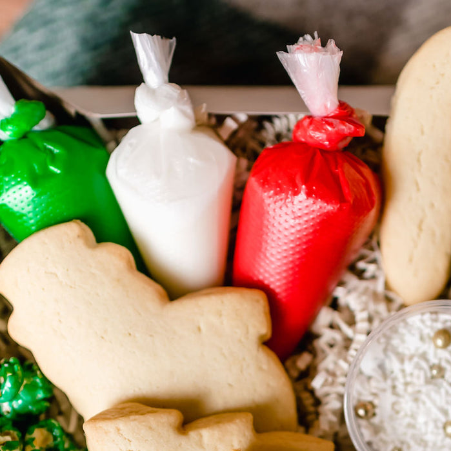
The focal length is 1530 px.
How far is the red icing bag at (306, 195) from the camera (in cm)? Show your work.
Opposite edges: (341, 50), (269, 346)
Physical span ≈ 9.3 cm
Apparent span = √((341 - 269)² + (346 - 50)²) = 305 px
Distance = focal length · physical span / apparent span = 1530 · 9.3 / 305 = 46.7 cm
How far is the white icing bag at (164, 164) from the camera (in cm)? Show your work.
Opposite edges: (175, 40), (154, 279)
Physical span ≈ 7.3 cm
Apparent span = √((175 - 154)² + (279 - 40)²) = 240 px
Distance = focal length · physical span / apparent span = 1530 · 7.3 / 240 = 46.5 cm
